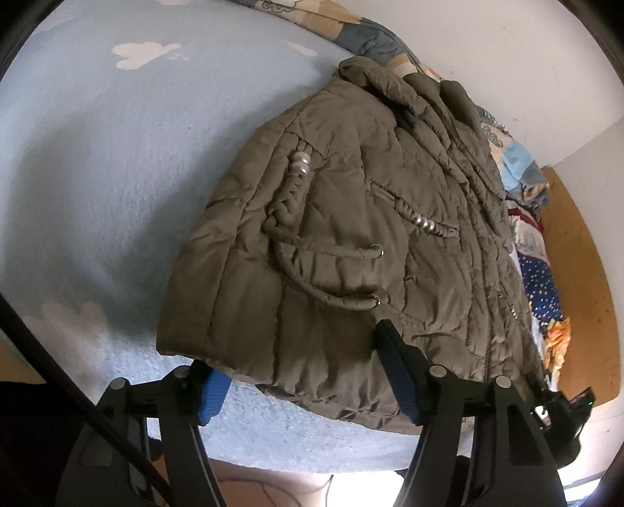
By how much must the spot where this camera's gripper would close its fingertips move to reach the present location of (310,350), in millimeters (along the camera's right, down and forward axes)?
(0, 1, -39)

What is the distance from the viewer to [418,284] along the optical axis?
155mm

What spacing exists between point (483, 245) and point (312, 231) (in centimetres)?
27.4

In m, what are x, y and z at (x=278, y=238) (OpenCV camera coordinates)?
(-0.014, -0.009, 0.102)

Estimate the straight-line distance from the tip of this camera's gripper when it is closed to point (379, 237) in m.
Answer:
0.065

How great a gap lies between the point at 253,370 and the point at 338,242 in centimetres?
7.3

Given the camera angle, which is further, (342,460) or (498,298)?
(498,298)

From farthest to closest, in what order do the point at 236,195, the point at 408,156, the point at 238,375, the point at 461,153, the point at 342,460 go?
the point at 461,153, the point at 408,156, the point at 342,460, the point at 236,195, the point at 238,375

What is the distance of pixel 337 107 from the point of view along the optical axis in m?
0.179

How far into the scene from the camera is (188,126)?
141 mm

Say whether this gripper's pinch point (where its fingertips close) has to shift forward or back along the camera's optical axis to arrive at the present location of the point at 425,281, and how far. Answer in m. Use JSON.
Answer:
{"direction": "forward", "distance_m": 0.028}

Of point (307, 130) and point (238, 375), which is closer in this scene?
point (238, 375)

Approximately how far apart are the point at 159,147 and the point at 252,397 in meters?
0.166

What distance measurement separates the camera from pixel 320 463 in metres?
0.119

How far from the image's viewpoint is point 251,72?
206mm

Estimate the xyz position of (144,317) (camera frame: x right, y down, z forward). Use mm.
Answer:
(-81, 28, 95)

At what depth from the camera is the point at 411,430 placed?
0.410 ft

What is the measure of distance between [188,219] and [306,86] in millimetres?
243

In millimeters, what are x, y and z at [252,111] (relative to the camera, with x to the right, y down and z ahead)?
(-51, -133, 180)

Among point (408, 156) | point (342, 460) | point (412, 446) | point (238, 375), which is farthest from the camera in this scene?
point (408, 156)

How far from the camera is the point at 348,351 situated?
0.326 ft

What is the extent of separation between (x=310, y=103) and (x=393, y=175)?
0.298ft

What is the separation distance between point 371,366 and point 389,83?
32.4 centimetres

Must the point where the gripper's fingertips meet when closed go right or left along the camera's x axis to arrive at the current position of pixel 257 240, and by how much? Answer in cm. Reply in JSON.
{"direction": "left", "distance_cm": 2.2}

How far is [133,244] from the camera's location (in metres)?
0.101

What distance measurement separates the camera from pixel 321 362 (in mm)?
92
